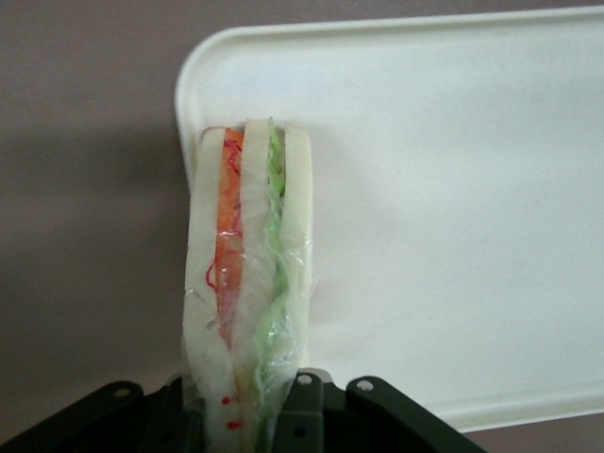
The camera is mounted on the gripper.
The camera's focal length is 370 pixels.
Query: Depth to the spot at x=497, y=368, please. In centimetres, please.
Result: 25.7
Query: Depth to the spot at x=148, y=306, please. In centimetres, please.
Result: 21.7
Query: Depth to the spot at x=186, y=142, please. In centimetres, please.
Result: 18.4
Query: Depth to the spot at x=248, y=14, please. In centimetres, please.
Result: 17.2
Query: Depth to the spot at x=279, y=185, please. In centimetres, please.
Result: 14.3
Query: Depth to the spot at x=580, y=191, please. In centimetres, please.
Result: 21.8
